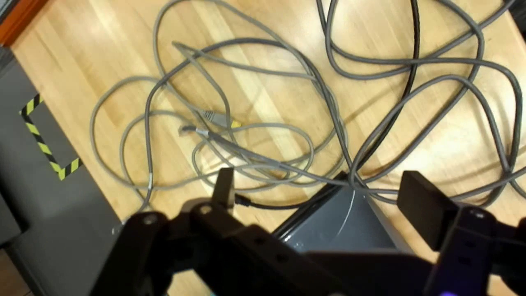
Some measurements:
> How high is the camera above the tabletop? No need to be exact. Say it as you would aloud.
Thirty-nine centimetres.
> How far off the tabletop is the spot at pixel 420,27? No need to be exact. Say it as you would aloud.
Zero centimetres.
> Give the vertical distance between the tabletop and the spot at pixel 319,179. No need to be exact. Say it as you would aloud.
Two centimetres.
